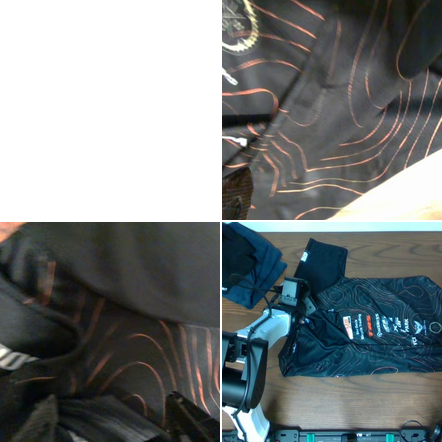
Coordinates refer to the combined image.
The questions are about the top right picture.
Q1. Work out how far the hem at pixel (x=430, y=157) is from the camera's viewpoint.
A1. 143 millimeters

Q2. Find the depth of the surface at (x=229, y=49).
A2. 142 millimeters

Q3. what is distance between the hem at pixel (x=430, y=157) and the surface at (x=333, y=179)
A3. 78 millimeters

Q4. Looking at this photo, is the surface at (x=366, y=170) or the surface at (x=384, y=70) farther from where the picture was taken?
A4. the surface at (x=366, y=170)

Q5. Is the surface at (x=271, y=68) further away from the camera than the surface at (x=333, y=179)? Reply YES or NO.
A5. NO

Q6. How much distance separates the camera from the surface at (x=434, y=28)?
A6. 96 millimeters

